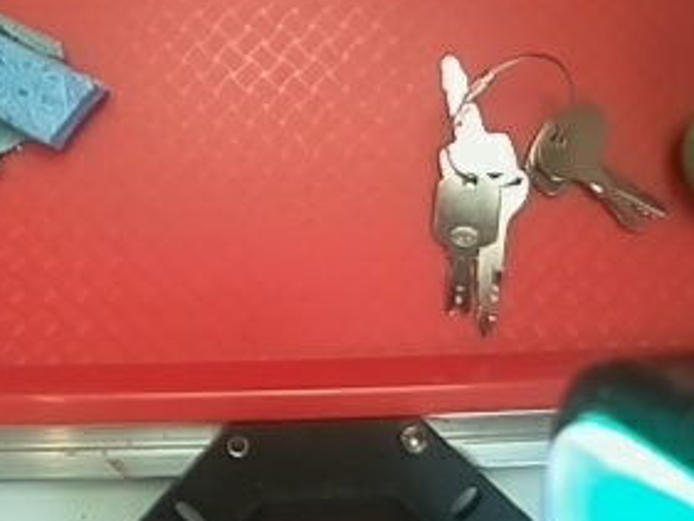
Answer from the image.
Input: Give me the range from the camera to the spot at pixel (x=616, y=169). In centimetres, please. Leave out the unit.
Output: 30.7
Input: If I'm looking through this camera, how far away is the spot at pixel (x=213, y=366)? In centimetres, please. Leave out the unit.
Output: 28.6
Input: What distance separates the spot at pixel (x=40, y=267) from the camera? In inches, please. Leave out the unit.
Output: 11.0
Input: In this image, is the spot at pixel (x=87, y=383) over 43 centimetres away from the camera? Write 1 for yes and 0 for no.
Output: 0
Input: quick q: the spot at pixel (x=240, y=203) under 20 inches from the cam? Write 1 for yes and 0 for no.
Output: 1
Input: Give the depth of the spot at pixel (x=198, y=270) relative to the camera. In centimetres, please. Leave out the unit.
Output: 28.8
